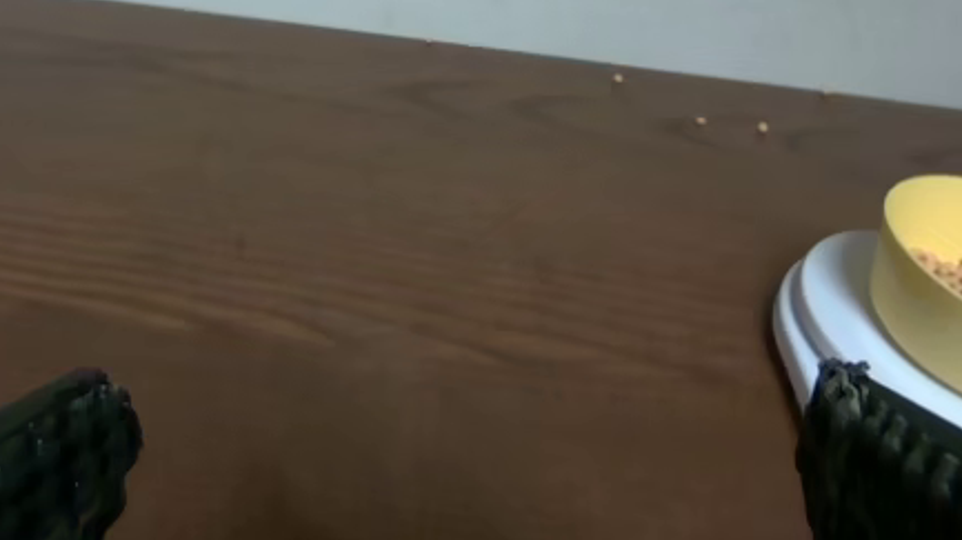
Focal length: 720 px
Are the gripper fingertips closer than 0.5 metres to the pale-yellow bowl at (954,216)?
A: No B: Yes
B: Yes
